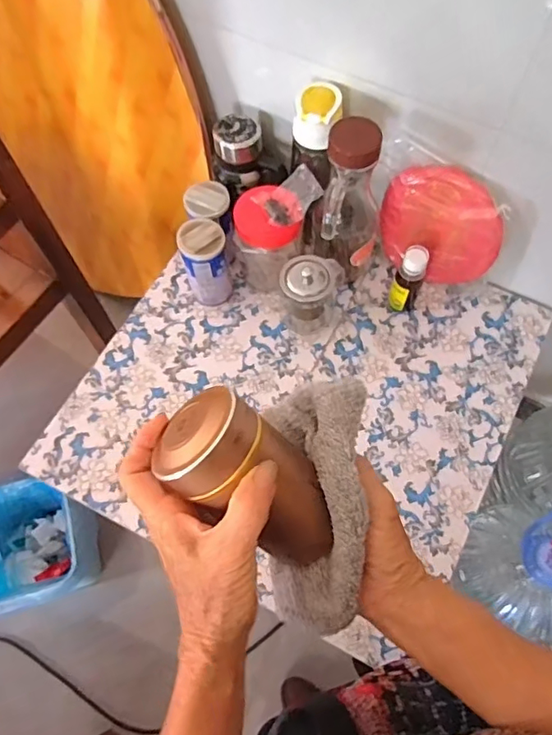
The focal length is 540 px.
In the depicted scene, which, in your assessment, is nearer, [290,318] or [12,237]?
[290,318]

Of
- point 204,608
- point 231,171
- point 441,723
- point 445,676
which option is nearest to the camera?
point 204,608

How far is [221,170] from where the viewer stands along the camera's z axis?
0.844 meters

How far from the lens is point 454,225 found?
29.82 inches

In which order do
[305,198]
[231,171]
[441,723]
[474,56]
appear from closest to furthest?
1. [441,723]
2. [474,56]
3. [305,198]
4. [231,171]

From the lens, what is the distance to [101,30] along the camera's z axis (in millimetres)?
787

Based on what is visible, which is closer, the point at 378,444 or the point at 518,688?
the point at 518,688

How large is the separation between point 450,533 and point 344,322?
0.346 m

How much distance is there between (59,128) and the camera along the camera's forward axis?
3.300 feet

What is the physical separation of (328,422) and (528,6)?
0.492 m

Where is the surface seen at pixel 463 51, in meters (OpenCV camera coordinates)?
(0.207, -0.346, 0.617)

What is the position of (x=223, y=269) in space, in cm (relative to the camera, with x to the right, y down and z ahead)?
(-7.3, -13.7, 78.6)

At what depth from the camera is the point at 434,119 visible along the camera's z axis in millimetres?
693

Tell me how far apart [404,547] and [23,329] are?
922 mm

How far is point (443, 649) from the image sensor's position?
32.0 cm

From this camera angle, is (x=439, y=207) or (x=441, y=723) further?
(x=439, y=207)

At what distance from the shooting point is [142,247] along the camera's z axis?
3.842ft

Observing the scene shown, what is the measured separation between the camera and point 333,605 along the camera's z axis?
0.321 metres

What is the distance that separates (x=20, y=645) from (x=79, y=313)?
72.8 cm

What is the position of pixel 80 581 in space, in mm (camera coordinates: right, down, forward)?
(-367, 404, 995)

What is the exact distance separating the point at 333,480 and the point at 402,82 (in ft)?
1.825

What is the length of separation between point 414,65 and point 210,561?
62.3 cm

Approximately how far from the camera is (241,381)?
79.7 cm
